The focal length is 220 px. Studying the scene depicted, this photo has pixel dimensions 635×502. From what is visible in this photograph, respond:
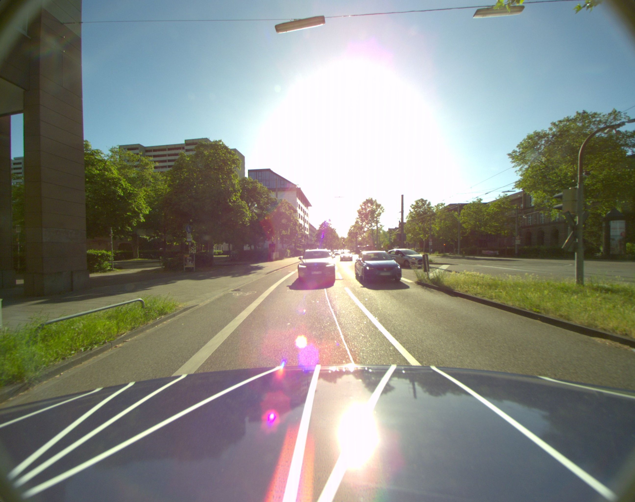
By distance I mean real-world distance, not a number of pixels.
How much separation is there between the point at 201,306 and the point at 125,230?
20.4 m

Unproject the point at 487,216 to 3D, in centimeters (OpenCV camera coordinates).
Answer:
(3240, -708, 4275)

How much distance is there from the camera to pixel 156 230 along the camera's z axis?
87.9ft

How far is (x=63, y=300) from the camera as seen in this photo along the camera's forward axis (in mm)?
7311

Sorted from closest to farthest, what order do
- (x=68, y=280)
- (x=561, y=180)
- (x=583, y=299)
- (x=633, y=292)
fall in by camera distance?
(x=583, y=299), (x=633, y=292), (x=68, y=280), (x=561, y=180)

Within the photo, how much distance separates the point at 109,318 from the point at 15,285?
8.89 metres

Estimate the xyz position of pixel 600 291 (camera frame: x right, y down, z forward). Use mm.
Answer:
(8035, 1077, 6370)

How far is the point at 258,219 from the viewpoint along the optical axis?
26198mm

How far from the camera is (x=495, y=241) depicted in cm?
7342

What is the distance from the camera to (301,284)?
1114 cm

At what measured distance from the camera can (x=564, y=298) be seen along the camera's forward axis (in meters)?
5.70

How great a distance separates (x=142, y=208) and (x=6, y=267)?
13.3 metres

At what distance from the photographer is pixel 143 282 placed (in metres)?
11.6

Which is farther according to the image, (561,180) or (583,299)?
(561,180)

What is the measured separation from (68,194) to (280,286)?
8.50 meters

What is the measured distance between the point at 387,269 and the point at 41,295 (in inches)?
506

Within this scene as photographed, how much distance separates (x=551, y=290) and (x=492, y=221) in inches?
1566

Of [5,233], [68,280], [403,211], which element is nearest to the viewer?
[68,280]

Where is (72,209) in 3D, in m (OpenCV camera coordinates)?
(-8.99, -1.59, 8.13)

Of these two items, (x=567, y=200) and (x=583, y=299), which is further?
(x=567, y=200)

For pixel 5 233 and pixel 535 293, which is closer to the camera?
pixel 535 293

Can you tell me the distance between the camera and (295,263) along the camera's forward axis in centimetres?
2733

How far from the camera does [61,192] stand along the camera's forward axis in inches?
309
